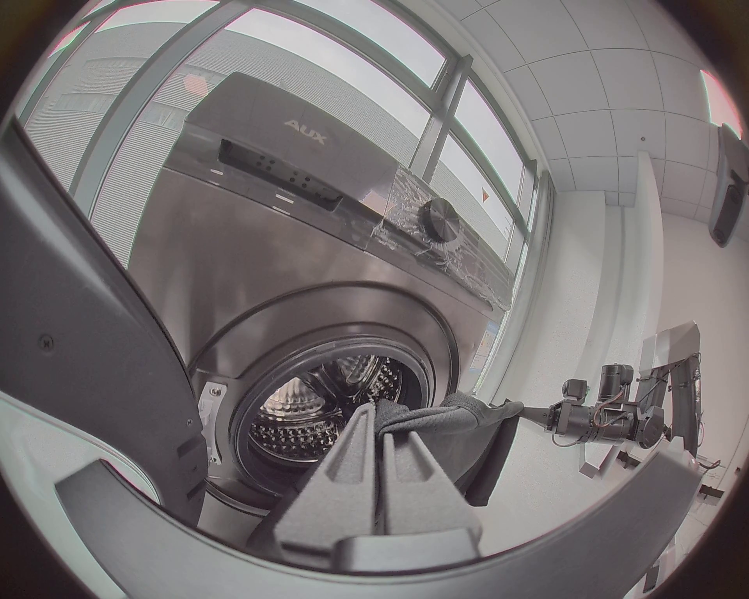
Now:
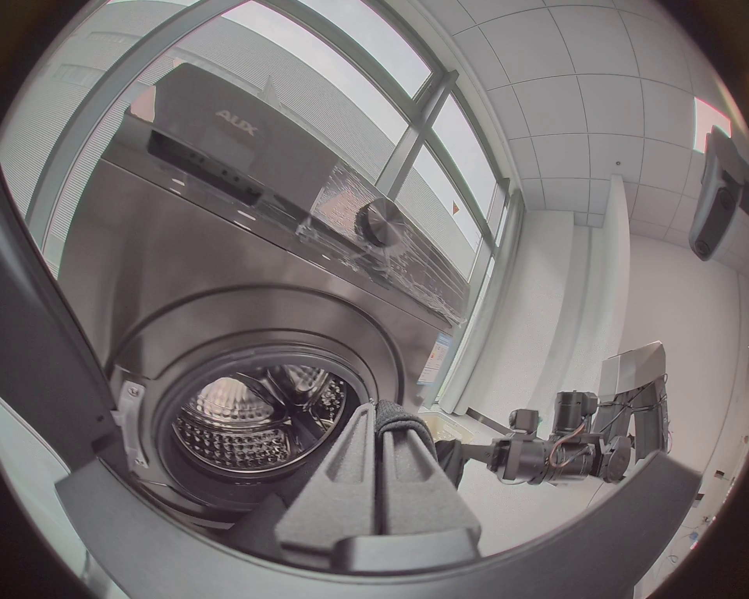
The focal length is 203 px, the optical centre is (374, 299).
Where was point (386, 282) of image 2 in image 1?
[445, 275]
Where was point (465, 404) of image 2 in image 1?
[502, 396]
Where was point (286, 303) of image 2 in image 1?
[360, 299]
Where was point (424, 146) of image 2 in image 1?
[449, 136]
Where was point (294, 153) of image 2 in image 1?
[361, 160]
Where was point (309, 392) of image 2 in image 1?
[359, 384]
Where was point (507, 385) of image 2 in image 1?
[545, 375]
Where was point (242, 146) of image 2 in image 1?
[315, 155]
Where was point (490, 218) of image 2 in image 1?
[521, 202]
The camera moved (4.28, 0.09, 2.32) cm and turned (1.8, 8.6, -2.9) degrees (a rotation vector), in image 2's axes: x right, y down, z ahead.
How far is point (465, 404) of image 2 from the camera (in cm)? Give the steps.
Match in image 1: (502, 396)
Lens distortion: too large to triangulate
Depth ≈ 196.1 cm
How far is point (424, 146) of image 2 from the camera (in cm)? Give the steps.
Match in image 1: (449, 136)
Lens distortion: too large to triangulate
Depth ≈ 120.6 cm
